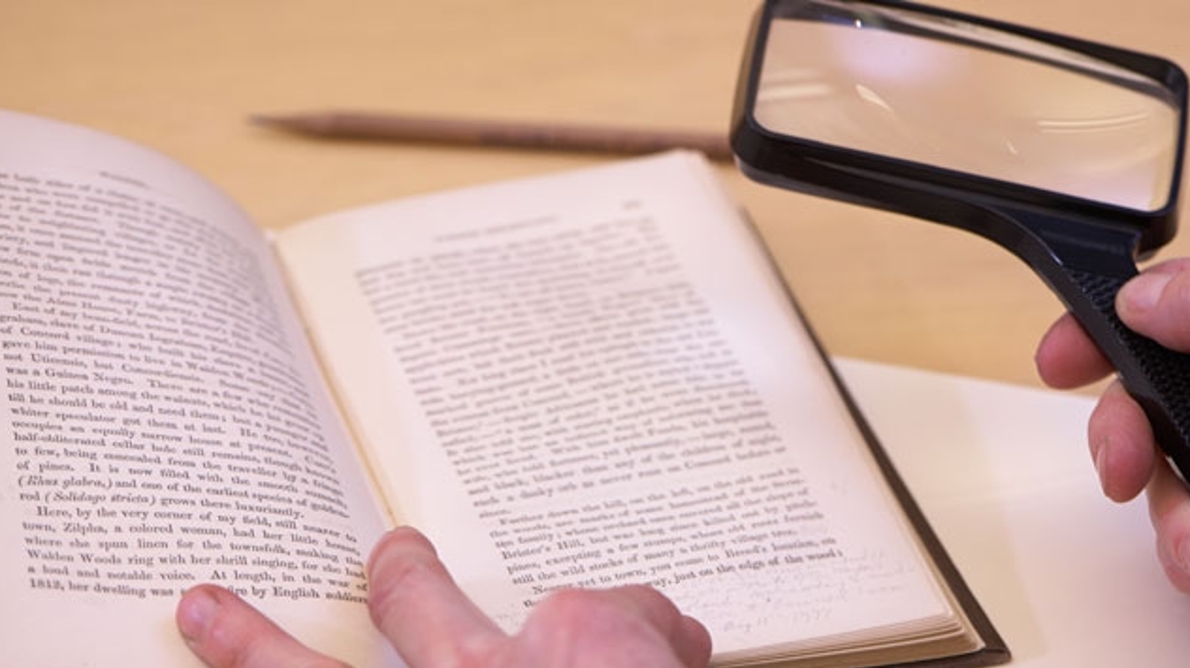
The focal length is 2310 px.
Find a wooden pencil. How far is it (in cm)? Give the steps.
Position in the image: (496, 134)
Edge pixels: (251, 119), (725, 145)
Size in pixels = √((725 - 251)² + (145 - 119)²) = 475 px
Real size ≈ 14.2 cm
Distance = focal length · real size / size in pixels = 2310 · 14.2 / 475 = 69.1 cm
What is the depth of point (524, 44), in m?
0.741
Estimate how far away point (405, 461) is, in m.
0.554
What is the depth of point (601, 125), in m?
0.703
